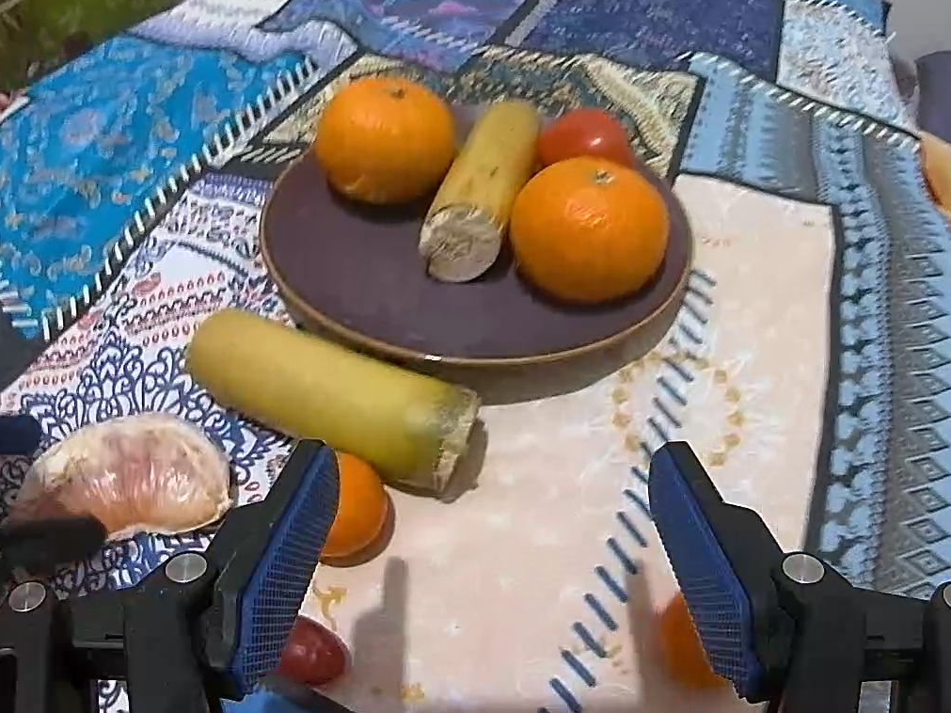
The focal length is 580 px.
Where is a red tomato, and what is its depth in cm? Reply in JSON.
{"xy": [588, 131], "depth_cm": 25.8}
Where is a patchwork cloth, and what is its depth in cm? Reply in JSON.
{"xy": [817, 364], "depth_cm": 21.8}
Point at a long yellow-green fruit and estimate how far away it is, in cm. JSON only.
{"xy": [306, 386], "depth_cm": 18.7}
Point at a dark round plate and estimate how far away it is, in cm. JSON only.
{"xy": [347, 267], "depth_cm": 24.5}
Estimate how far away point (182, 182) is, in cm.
29.4
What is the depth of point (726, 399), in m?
0.212
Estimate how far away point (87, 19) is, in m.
1.064
